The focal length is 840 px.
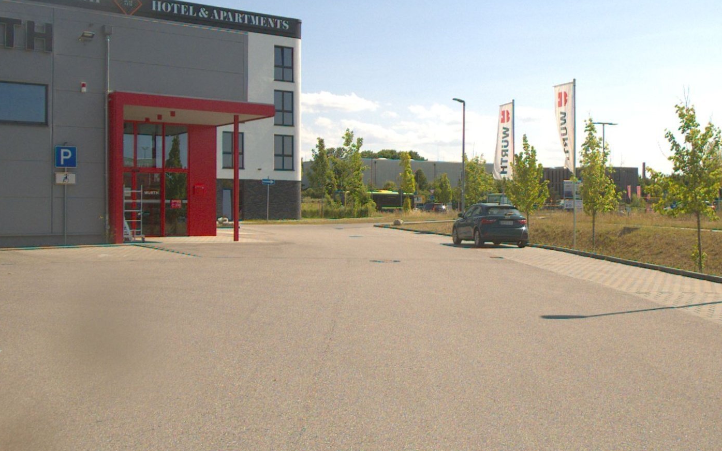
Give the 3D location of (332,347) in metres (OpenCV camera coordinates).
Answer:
(-0.29, 1.19, 8.67)

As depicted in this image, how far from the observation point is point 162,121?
30424mm

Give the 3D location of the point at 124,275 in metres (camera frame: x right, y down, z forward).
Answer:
(-4.55, 0.92, 16.47)

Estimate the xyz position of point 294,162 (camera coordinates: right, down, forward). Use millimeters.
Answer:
(-4985, -4530, 63441)

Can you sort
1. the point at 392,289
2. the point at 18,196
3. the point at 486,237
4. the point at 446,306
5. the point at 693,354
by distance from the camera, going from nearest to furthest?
the point at 693,354
the point at 446,306
the point at 392,289
the point at 18,196
the point at 486,237

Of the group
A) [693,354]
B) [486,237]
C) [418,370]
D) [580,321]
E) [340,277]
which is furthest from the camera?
[486,237]

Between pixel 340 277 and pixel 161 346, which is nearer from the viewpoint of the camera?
pixel 161 346

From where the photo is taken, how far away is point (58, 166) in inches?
981

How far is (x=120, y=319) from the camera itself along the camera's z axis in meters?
10.8

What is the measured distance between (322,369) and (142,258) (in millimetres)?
13903

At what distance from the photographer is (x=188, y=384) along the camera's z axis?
7.07 metres

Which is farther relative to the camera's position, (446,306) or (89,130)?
(89,130)

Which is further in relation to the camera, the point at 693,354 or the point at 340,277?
the point at 340,277

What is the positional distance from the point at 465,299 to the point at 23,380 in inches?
280

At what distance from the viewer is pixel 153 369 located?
302 inches

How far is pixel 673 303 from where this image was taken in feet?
40.5

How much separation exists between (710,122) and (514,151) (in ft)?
58.3

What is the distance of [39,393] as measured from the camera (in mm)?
6735

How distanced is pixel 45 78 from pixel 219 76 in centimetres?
547

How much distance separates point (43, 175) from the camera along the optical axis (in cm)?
2480

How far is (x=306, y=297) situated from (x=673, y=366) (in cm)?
667

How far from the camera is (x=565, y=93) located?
3761 cm

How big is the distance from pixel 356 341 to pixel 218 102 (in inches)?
758
